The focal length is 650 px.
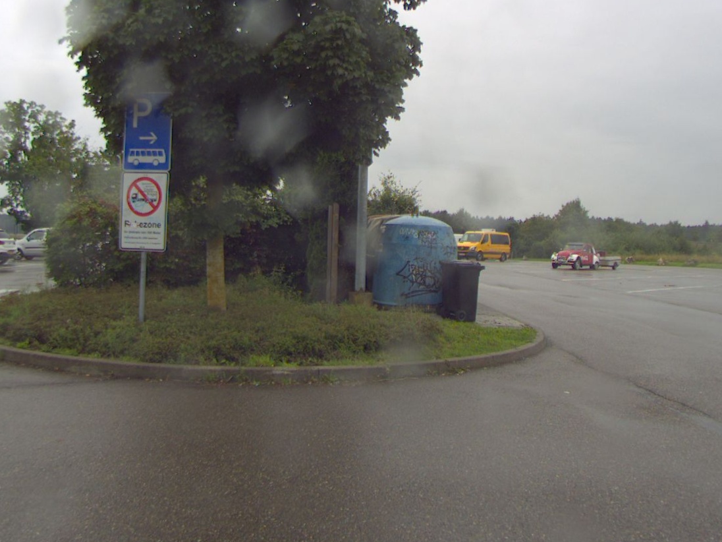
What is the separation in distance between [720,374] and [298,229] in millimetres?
7836

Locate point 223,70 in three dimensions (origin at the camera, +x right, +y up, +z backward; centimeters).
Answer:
(-149, 208, -681)

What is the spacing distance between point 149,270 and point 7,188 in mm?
63823

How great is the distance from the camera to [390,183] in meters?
17.5

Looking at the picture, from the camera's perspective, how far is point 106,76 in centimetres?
703

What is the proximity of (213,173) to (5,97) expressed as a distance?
63.3m

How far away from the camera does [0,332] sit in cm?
745

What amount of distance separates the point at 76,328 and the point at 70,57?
295cm

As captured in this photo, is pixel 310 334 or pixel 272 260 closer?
pixel 310 334

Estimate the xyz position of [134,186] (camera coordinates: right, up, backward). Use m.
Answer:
(-2.66, 0.94, -7.35)

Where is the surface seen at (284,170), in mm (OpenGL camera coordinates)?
(-944, 1189, -7903)

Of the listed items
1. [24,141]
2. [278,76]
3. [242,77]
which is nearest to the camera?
[242,77]

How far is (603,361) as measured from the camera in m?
8.36

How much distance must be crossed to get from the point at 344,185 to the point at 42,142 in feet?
201

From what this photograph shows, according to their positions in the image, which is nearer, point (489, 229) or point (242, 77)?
point (242, 77)

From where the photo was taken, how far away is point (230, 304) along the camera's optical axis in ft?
29.3

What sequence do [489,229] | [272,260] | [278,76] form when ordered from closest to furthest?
[278,76] < [272,260] < [489,229]

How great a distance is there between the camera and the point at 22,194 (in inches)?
2175

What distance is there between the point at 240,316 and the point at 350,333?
4.25 ft

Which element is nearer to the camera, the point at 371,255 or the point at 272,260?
the point at 371,255

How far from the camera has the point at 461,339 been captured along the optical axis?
854 cm

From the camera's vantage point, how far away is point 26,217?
6298cm

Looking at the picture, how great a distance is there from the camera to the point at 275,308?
27.5 ft
